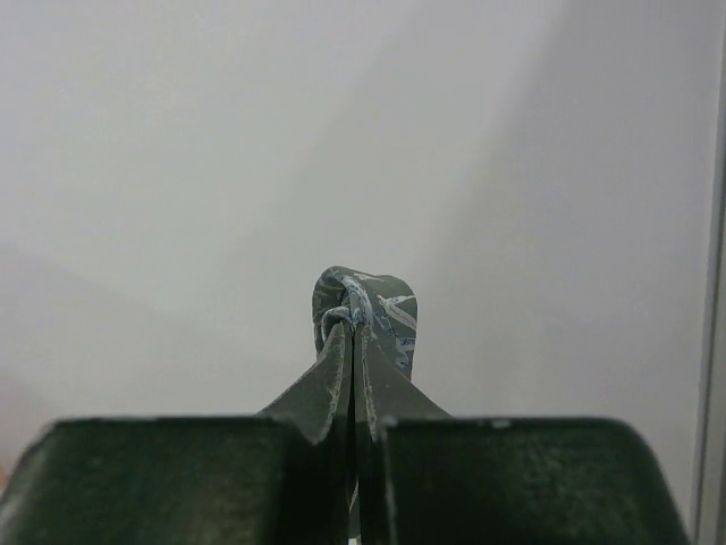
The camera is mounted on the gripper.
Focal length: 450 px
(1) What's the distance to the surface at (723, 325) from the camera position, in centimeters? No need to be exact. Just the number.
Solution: 41
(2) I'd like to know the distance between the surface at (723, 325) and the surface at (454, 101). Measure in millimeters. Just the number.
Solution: 322
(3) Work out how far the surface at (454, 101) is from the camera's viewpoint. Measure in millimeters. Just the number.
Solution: 395
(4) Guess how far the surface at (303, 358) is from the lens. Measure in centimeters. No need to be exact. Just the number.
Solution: 50
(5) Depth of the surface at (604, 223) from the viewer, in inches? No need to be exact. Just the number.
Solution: 16
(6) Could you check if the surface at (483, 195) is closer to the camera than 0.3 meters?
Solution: No.
